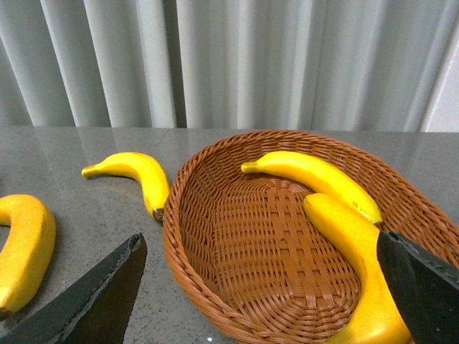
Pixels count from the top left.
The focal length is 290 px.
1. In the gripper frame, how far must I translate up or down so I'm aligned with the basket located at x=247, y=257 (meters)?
down by 0.144 m
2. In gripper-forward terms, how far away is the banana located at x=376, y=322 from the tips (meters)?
around 0.035 m
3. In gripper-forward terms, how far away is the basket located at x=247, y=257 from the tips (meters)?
around 0.130 m
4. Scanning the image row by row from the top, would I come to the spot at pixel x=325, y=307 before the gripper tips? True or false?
false
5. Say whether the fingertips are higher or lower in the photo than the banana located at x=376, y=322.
higher
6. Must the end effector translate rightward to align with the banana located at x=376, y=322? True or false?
true
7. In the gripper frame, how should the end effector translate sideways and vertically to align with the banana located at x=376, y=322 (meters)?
right by 0.086 m, down by 0.104 m
